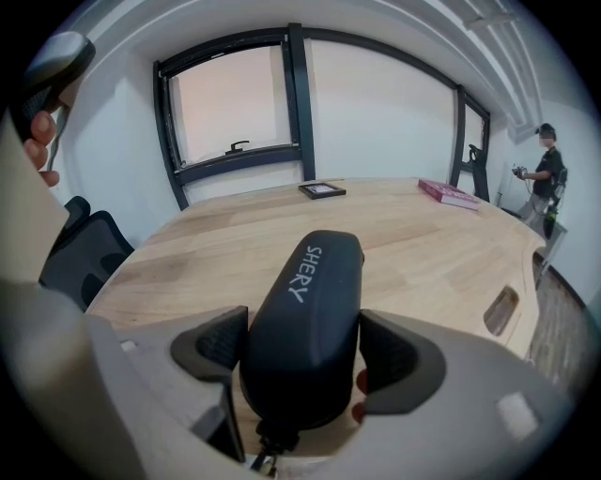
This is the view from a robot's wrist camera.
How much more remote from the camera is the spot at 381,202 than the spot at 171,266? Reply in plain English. by 0.147 m
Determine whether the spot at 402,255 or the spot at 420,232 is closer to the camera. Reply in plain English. The spot at 402,255 is the nearer one.
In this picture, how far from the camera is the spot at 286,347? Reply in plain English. Around 0.065 m.
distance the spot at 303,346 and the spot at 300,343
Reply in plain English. Roughly 0.002 m.
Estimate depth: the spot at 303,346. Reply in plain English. Its depth is about 0.064 m.
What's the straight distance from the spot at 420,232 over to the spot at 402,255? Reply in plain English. Estimated: 0.092 m.
